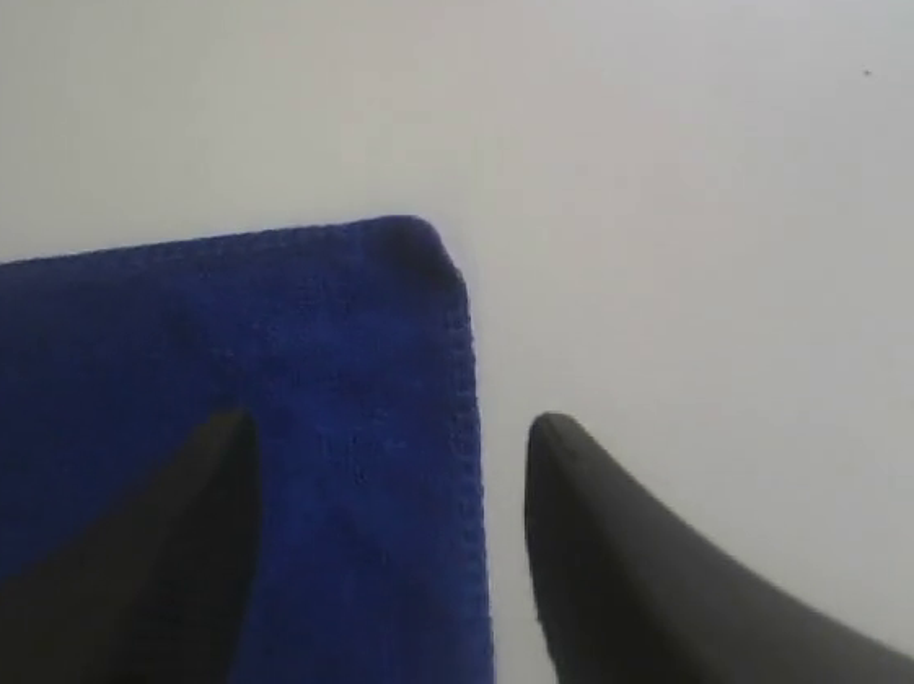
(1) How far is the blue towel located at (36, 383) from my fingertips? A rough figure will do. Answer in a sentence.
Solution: Distance is 10 cm.
